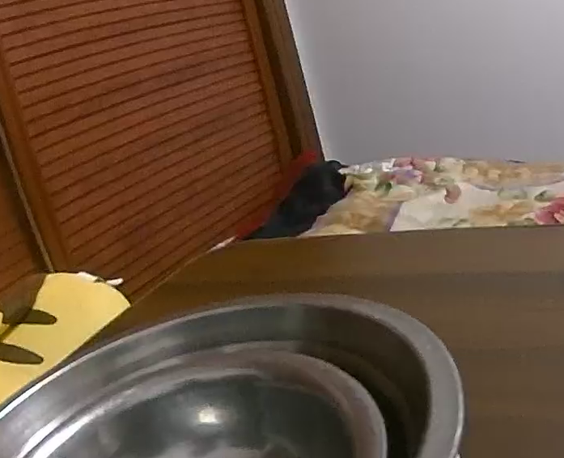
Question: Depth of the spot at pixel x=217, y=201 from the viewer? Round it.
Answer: 122 centimetres

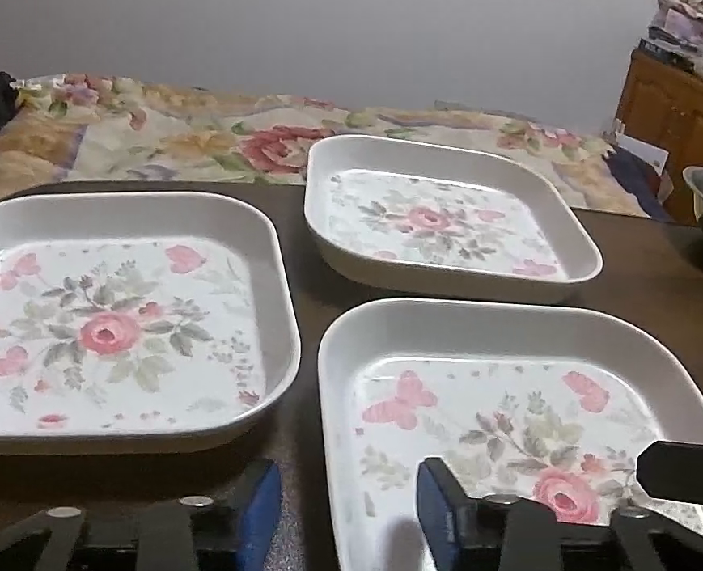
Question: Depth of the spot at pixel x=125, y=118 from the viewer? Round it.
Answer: 104 centimetres

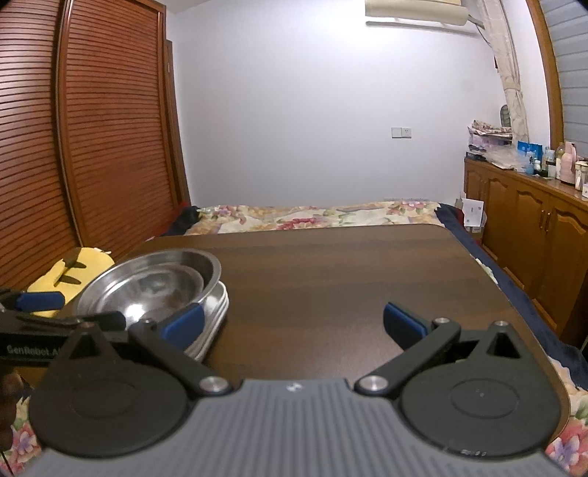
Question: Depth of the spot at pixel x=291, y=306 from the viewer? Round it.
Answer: 30 centimetres

